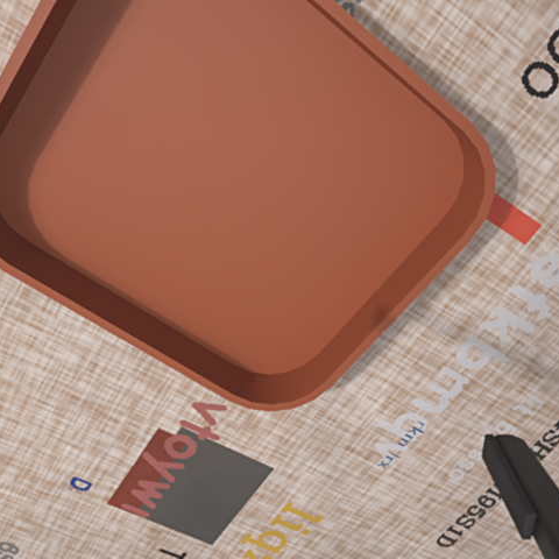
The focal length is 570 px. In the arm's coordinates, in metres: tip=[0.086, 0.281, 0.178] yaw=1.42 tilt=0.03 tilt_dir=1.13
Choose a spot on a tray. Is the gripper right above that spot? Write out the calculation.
Tray: pixel (221, 184)
Spot straight below the gripper: (232, 185)
Offset right in the image ≈ -0.005 m
Offset up in the image ≈ 0.001 m
Image right, in the arm's axes = (cos(yaw), sin(yaw)) = (cos(1.42), sin(1.42)) = (0.150, 0.989)
Image up, in the arm's axes = (-sin(yaw), cos(yaw)) = (-0.989, 0.150)
Move = offset right * image right + offset up * image up = -0.005 * (0.150, 0.989) + 0.001 * (-0.989, 0.150) = (-0.002, -0.005) m
Target = tip + move = (0.086, 0.281) + (-0.002, -0.005) = (0.084, 0.276) m
Length of the move = sqrt((-0.002)^2 + (-0.005)^2) = 0.005 m
Lined up (within 0.02 m)? 0.005 < 0.02, so yes
